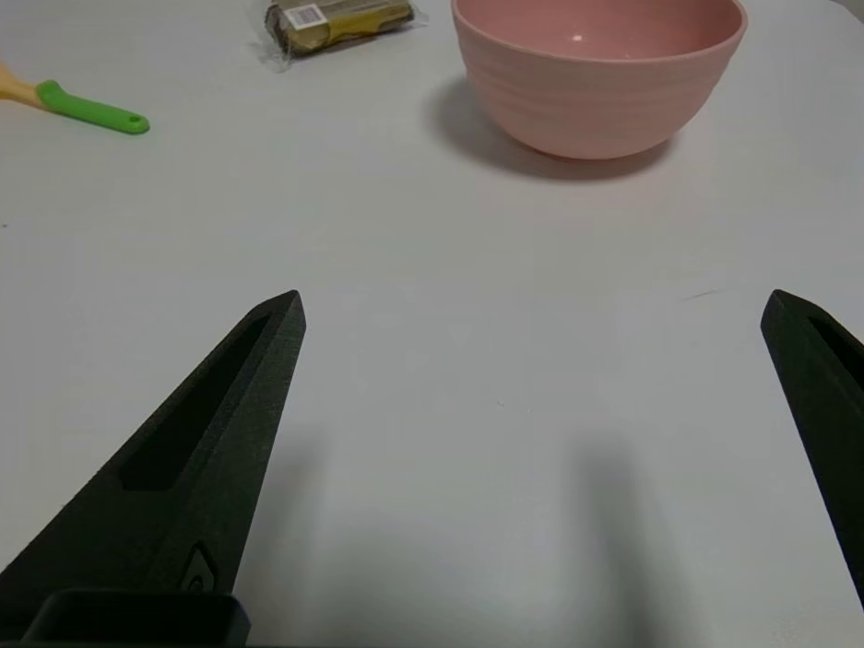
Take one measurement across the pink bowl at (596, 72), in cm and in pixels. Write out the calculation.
Real span ≈ 12.2 cm
Opposite edges: (469, 79), (718, 79)
Span in the image = 718 − 469 = 249 px
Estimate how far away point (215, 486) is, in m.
0.079
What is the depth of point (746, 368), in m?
0.233
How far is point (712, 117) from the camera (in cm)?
37.5
